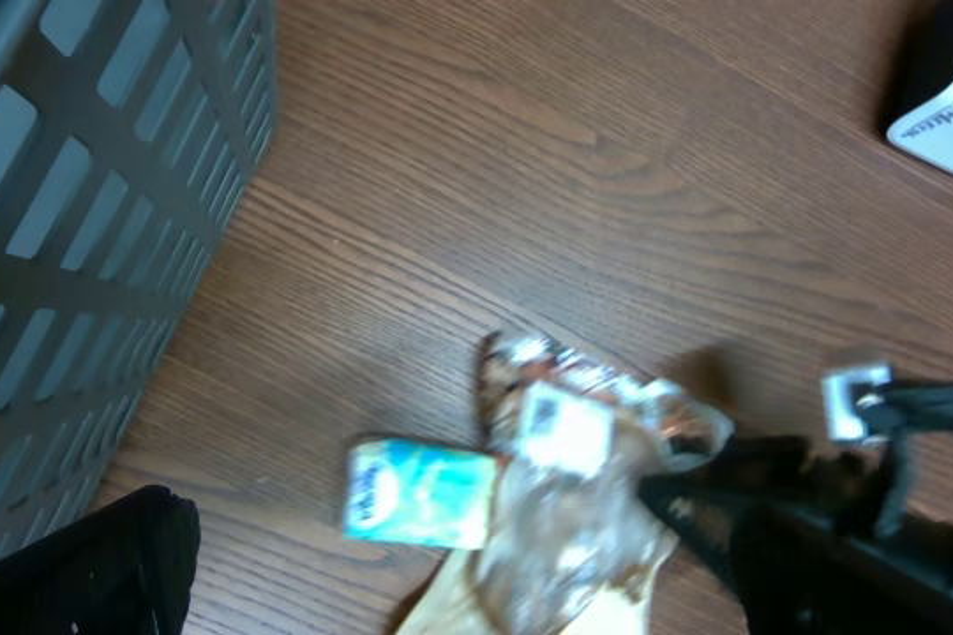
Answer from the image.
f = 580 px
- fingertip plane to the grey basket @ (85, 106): 6 cm.
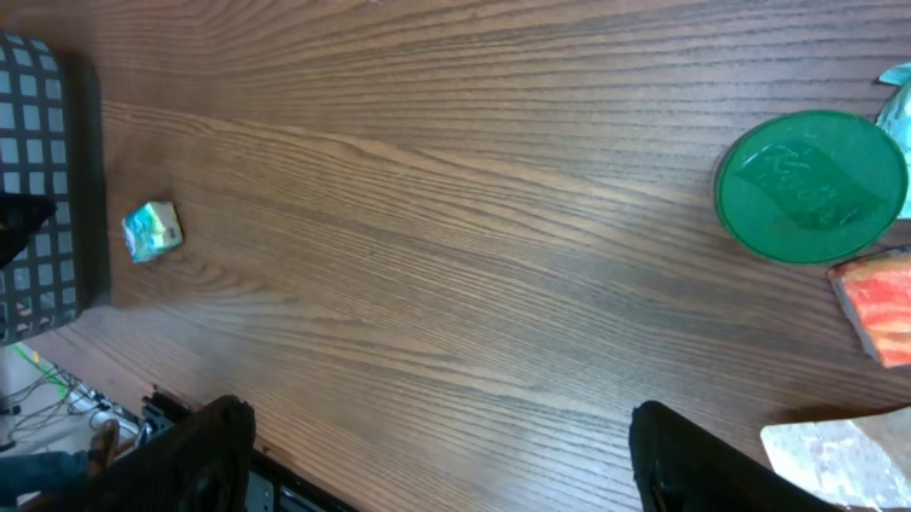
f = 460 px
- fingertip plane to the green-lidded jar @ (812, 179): 12 cm.
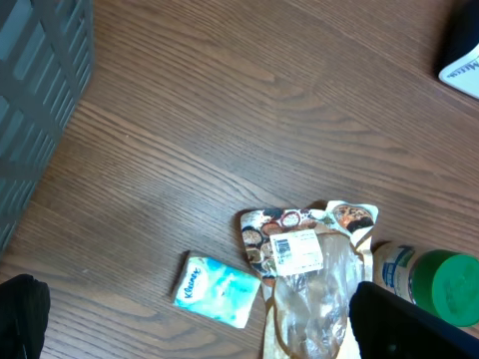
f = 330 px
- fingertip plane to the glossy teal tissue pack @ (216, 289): 16 cm.
